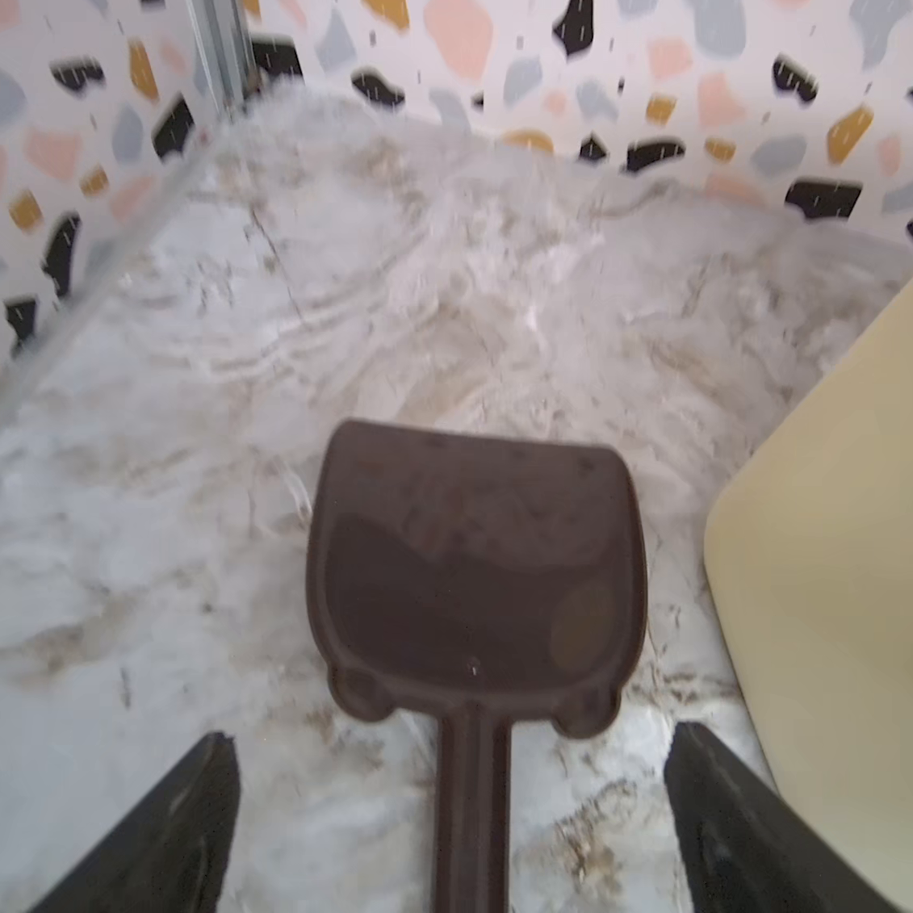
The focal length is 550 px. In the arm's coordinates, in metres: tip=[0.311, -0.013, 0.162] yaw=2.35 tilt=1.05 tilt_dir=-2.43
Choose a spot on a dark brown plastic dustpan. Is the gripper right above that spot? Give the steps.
Dark brown plastic dustpan: at (475, 571)
Going straight down, the gripper lands at: (405, 814)
Gap right in the image ≈ 0.029 m
Gap up in the image ≈ 0.089 m
Image right, in the arm's axes = (cos(yaw), sin(yaw)) = (cos(2.35), sin(2.35)) = (-0.703, 0.711)
Image up, in the arm's axes = (-sin(yaw), cos(yaw)) = (-0.711, -0.703)
Move = gap right × image right + gap up × image up = 0.029 × (-0.703, 0.711) + 0.089 × (-0.711, -0.703) = (-0.084, -0.042) m
Goal = tip + move = (0.311, -0.013) + (-0.084, -0.042) = (0.227, -0.055) m
Length of the move = √((-0.084)² + (-0.042)²) = 0.094 m
Lined up (within 0.02 m)? 0.094 ≥ 0.02, so no
